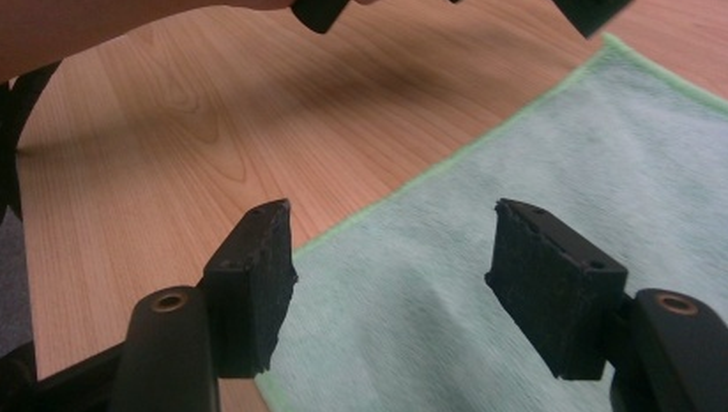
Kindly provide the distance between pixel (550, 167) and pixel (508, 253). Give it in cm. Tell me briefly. Between pixel (550, 167) and pixel (508, 253), the distance is 10.6 cm.
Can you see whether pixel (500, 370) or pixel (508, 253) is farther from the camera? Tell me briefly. When pixel (500, 370) and pixel (508, 253) are compared by camera distance, the farther is pixel (500, 370).
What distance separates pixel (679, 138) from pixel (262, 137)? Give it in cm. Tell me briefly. The distance from pixel (679, 138) to pixel (262, 137) is 20.9 cm.
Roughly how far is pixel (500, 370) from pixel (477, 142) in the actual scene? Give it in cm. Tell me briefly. A straight line from pixel (500, 370) to pixel (477, 142) would be 11.1 cm long.
